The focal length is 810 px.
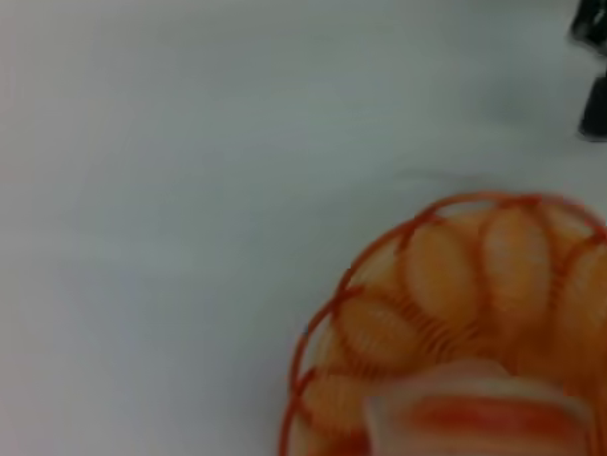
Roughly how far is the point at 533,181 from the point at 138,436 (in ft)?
0.618

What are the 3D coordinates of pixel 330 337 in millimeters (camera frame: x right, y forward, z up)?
(10, 318, -43)

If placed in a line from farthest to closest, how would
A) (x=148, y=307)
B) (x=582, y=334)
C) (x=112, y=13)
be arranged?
(x=112, y=13) → (x=148, y=307) → (x=582, y=334)

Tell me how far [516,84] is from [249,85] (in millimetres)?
118

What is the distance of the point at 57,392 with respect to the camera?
336 millimetres

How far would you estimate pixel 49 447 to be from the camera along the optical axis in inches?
12.90

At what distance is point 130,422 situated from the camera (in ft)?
1.065

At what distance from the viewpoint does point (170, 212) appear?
1.173 ft

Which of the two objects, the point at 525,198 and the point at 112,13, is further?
the point at 112,13

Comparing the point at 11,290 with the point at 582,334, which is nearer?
the point at 582,334

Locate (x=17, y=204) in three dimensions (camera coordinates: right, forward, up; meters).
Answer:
(-0.132, 0.375, 0.011)

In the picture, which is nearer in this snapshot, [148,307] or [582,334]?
[582,334]

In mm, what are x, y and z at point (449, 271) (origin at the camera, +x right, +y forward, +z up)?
(57, 315, -17)

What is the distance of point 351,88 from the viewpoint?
36.3cm

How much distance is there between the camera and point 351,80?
14.34 inches

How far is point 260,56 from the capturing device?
1.241 ft

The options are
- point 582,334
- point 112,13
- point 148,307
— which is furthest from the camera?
point 112,13

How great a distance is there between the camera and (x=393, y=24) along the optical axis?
0.370m

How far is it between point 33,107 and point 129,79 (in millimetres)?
49

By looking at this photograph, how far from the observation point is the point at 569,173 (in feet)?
1.071

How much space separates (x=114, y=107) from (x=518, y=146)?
0.186 metres

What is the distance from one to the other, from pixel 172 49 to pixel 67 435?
183 millimetres
